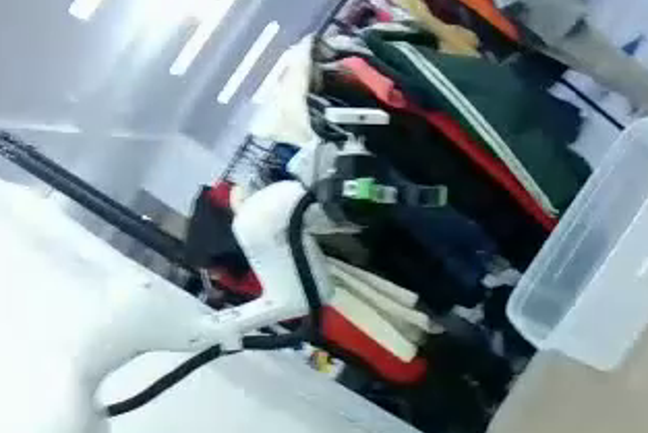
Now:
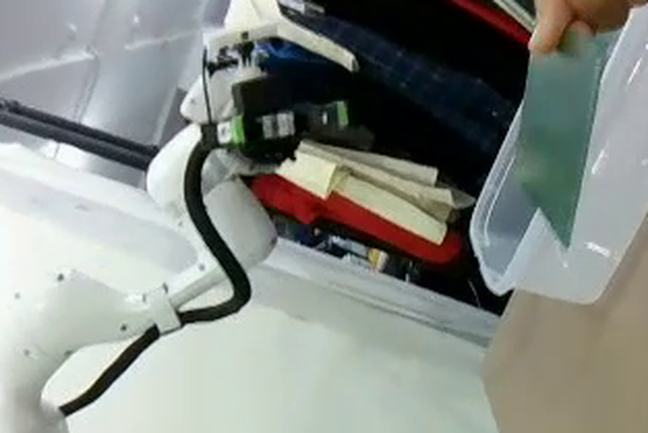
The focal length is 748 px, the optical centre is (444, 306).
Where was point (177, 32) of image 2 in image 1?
[153, 132]
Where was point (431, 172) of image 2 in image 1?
[411, 296]
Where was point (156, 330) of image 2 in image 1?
[217, 349]
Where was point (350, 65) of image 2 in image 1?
hidden
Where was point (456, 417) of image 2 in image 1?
out of view
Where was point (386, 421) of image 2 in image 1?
out of view
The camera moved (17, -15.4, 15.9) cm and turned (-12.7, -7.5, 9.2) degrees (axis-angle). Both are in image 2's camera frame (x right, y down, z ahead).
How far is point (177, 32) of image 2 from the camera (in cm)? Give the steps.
Same point in image 1: (153, 132)
Lens distortion: too large to triangulate
Estimated depth ≈ 519.6 cm
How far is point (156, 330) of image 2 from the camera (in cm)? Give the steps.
Same point in image 1: (217, 349)
Lens distortion: too large to triangulate
Estimated depth ≈ 84.5 cm
